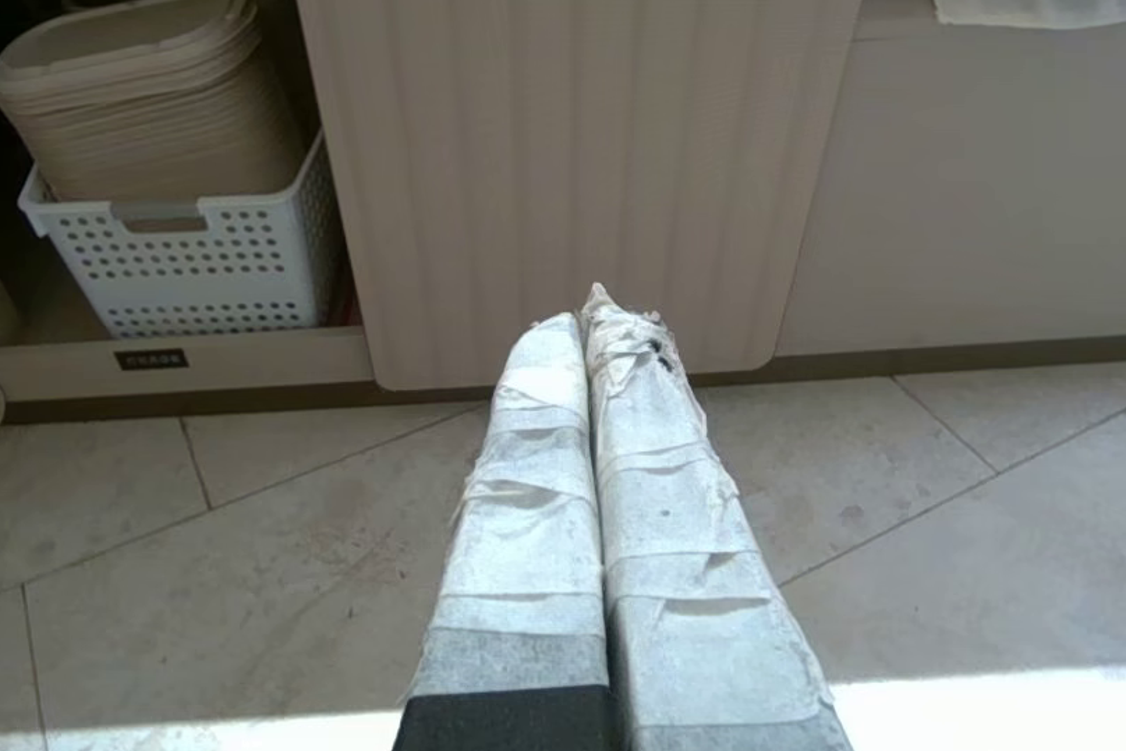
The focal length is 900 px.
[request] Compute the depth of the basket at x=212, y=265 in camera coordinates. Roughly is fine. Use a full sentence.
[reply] The distance from the camera to the basket at x=212, y=265 is 85 cm.
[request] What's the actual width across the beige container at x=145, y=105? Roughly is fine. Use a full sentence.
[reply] The estimated width of the beige container at x=145, y=105 is 23 cm.
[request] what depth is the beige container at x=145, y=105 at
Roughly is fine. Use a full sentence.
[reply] The z-distance from the camera to the beige container at x=145, y=105 is 74 cm.
